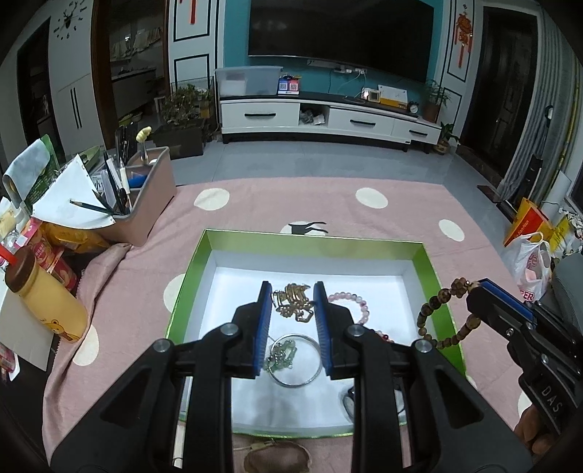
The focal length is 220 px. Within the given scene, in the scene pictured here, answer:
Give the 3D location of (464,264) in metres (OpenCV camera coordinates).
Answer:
(0.325, 0.064, 0.325)

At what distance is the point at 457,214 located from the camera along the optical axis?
0.439m

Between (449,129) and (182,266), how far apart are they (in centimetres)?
279.1

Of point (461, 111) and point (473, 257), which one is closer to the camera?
point (473, 257)

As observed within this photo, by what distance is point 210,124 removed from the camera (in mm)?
1639

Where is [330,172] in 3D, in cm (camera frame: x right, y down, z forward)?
(25.9, -38.9, 144.3)

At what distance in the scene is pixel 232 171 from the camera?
54.26 inches

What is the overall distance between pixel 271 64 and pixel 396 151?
1382 mm

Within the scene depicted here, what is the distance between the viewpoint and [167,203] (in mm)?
393

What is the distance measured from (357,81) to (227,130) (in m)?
1.243

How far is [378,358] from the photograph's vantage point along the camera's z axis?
2.47 inches

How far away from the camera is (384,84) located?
165.9 centimetres

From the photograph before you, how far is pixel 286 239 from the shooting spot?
0.255 meters

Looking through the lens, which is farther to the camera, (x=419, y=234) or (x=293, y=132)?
(x=293, y=132)

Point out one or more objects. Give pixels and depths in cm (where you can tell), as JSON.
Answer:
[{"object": "green-edged white box", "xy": [364, 246], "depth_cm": 25.8}, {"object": "brown wooden bead bracelet", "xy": [437, 317]}]

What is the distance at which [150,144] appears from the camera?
5.661 ft

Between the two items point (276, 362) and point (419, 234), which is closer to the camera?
point (276, 362)

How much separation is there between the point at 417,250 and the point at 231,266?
0.251 m
